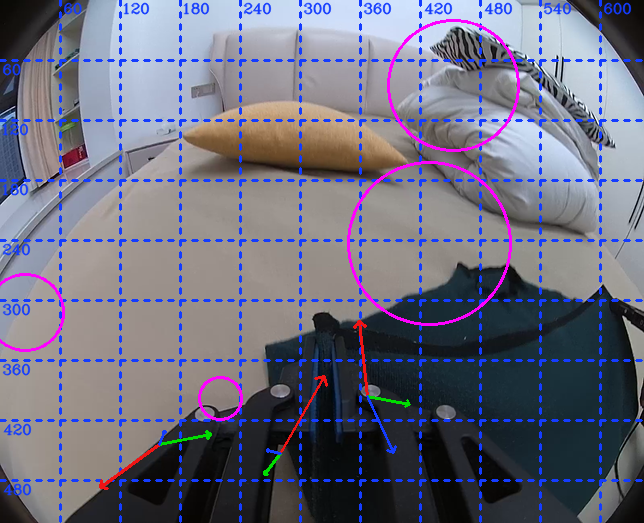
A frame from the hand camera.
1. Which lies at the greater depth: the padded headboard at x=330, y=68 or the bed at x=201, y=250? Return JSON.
{"answer": "padded headboard"}
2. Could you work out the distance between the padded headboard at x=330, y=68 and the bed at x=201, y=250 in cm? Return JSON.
{"answer_cm": 138.2}
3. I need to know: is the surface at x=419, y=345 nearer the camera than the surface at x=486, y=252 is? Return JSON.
{"answer": true}
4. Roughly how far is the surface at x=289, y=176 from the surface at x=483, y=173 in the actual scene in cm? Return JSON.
{"answer_cm": 37.8}
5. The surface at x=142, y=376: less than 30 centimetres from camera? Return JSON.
{"answer": true}
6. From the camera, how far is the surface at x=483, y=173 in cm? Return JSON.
{"answer_cm": 38.3}
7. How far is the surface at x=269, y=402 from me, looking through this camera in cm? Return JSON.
{"answer_cm": 7.3}
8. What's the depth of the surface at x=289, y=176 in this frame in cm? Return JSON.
{"answer_cm": 40.2}
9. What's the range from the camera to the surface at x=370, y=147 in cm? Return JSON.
{"answer_cm": 38.7}
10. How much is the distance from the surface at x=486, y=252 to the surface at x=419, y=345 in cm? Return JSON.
{"answer_cm": 21.6}
